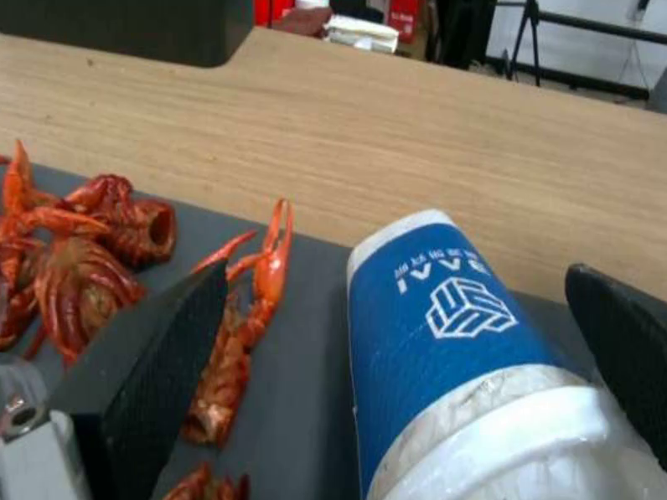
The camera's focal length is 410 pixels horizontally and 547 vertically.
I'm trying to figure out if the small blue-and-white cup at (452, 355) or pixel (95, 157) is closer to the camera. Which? The small blue-and-white cup at (452, 355).
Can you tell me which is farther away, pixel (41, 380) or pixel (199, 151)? Pixel (199, 151).
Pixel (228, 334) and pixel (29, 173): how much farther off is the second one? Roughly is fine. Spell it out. Three inches.
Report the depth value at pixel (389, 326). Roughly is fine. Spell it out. Five inches.
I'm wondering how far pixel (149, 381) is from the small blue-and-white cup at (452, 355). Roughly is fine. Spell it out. Three inches.
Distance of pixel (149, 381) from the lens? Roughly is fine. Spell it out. Three inches.
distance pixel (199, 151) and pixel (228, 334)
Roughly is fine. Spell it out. Six inches.
